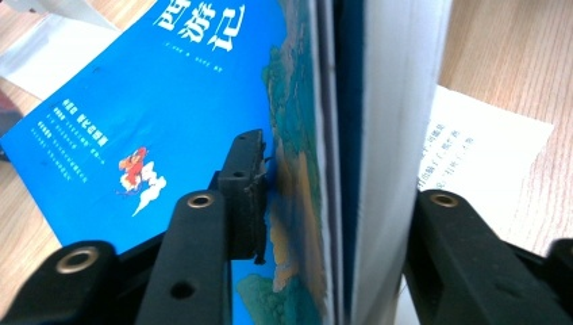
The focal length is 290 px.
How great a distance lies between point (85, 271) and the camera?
5.5 cm

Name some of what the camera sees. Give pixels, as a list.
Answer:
- blue cover [168,102]

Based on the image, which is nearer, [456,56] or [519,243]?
[519,243]

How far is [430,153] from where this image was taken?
14.3 cm

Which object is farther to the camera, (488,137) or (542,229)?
(488,137)

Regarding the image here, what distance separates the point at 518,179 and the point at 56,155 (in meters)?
0.236

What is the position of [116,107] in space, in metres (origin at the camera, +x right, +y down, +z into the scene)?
(-0.099, -0.032, 0.171)

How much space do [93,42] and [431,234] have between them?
0.312 m

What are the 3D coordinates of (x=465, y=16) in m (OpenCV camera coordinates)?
(0.109, -0.088, 0.176)

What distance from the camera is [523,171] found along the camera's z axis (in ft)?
0.423

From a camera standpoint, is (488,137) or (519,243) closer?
(519,243)

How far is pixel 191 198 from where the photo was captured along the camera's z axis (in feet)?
0.252

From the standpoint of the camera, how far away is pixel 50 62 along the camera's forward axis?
0.869 feet

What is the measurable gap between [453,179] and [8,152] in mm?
247

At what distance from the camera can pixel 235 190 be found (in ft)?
0.264

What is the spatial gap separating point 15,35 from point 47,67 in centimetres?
9.7

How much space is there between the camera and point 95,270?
5.5 cm

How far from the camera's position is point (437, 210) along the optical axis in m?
0.072
